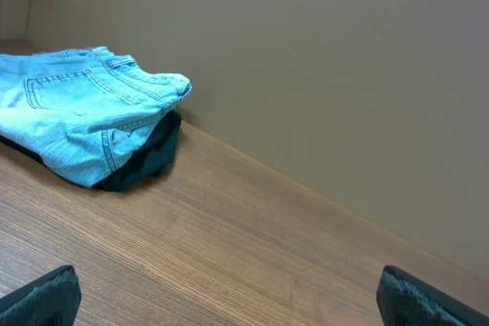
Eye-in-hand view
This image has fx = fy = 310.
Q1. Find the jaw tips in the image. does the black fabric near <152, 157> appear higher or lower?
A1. higher

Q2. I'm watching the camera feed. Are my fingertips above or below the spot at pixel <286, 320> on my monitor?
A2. above

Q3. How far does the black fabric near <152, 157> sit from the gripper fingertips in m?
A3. 0.347 m

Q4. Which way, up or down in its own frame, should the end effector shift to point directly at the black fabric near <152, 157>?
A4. down

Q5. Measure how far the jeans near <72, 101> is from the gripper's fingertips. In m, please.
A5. 0.432 m

